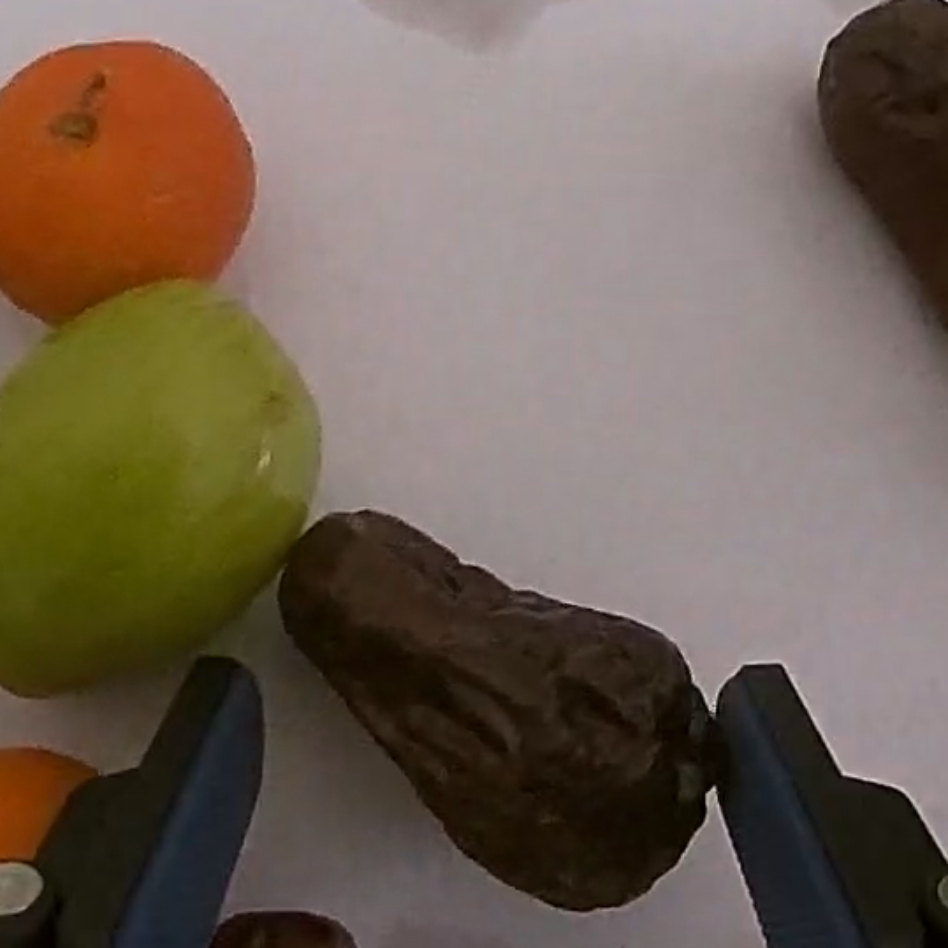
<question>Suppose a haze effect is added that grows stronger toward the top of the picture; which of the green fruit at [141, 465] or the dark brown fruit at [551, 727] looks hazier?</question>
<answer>the green fruit</answer>
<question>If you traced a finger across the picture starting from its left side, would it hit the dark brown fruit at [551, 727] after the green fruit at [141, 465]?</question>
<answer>yes</answer>
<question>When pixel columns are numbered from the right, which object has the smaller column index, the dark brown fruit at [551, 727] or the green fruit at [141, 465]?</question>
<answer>the dark brown fruit</answer>
